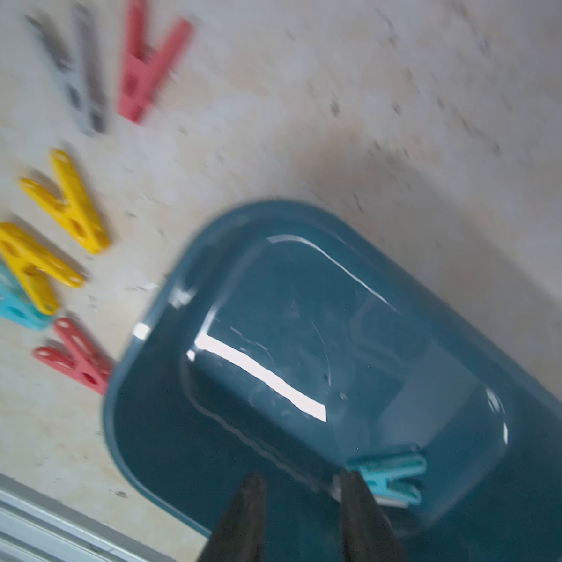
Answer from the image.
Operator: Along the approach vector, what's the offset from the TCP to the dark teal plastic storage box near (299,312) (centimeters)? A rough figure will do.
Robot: 11cm.
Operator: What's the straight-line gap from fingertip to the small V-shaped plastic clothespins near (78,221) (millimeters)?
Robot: 187mm.
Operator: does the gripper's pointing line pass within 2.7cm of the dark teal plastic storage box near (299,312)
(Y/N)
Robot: Y.
